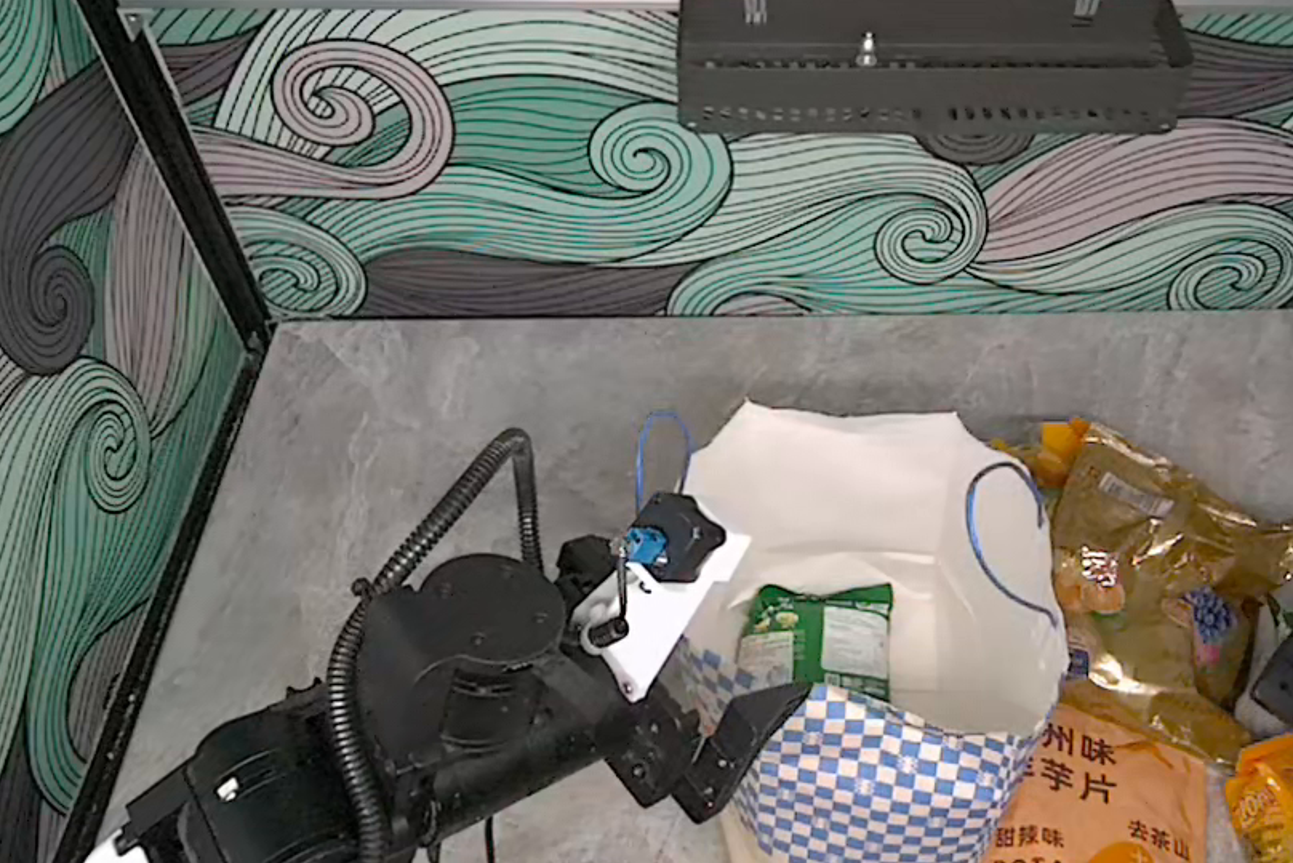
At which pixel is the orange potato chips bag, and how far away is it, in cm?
(1103, 815), 86.9 cm
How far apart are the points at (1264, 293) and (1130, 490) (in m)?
0.420
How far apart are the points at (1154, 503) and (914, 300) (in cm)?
38.1
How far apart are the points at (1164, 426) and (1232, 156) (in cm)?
27.4
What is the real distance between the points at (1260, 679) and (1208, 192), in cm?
57.9
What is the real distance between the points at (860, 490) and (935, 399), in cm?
30.0
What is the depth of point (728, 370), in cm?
121.9
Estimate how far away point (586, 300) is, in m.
1.259
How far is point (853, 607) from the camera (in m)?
0.992
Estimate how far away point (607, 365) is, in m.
1.223
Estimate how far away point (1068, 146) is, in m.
1.136
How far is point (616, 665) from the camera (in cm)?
53.3
